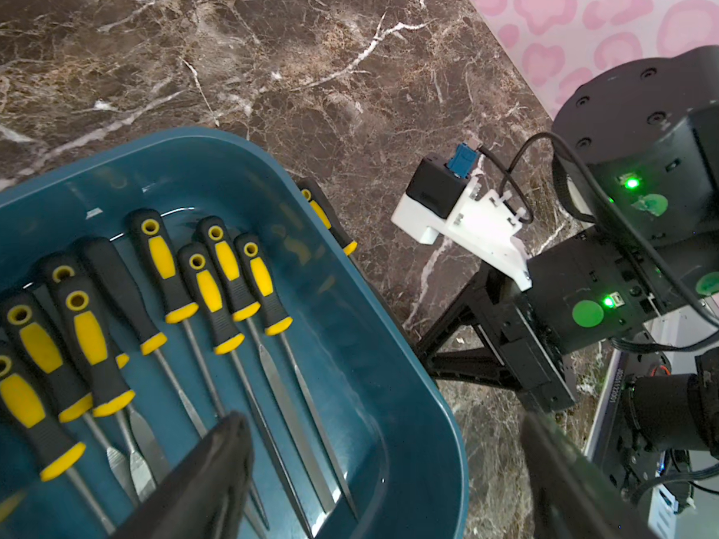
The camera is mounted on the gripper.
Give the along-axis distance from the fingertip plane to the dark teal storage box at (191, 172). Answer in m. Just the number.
0.148

